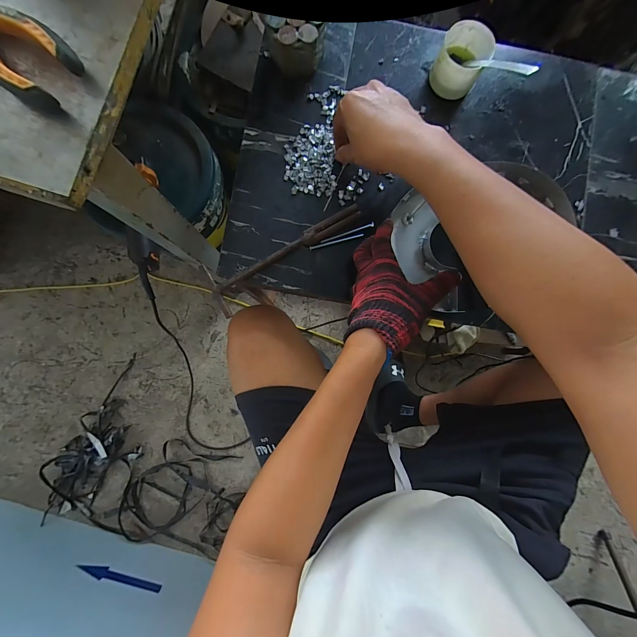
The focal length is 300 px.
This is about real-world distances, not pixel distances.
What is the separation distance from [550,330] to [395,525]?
268 mm

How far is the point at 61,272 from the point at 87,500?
0.708 meters

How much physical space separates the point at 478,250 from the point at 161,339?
95.9 centimetres

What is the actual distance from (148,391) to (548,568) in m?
1.020

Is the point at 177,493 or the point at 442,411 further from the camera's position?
the point at 177,493

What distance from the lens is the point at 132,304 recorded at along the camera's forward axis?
3.199 ft

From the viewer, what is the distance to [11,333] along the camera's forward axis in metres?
0.940

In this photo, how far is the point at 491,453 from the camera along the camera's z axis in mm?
454

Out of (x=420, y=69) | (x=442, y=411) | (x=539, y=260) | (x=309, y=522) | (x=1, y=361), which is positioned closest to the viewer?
(x=539, y=260)

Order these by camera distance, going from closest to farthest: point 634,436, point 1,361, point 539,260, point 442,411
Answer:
point 634,436 → point 539,260 → point 442,411 → point 1,361

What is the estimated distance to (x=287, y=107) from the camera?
1.399 feet

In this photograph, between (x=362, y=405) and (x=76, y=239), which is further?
(x=76, y=239)

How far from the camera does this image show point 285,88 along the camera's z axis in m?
0.428

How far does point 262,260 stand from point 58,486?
102.9 centimetres

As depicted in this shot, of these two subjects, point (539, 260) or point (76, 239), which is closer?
point (539, 260)

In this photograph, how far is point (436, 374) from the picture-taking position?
1.006 metres

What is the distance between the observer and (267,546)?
0.281 metres

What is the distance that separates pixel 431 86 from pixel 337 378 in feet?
1.437

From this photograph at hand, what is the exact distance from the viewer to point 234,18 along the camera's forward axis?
66.6 cm

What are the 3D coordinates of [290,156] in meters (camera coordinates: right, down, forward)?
(-0.039, -0.224, 0.419)

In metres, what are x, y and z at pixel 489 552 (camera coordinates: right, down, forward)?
(0.164, 0.224, 0.291)

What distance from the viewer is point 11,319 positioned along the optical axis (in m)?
0.946

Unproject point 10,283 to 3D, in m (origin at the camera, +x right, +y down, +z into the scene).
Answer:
(-0.957, -0.109, 0.945)
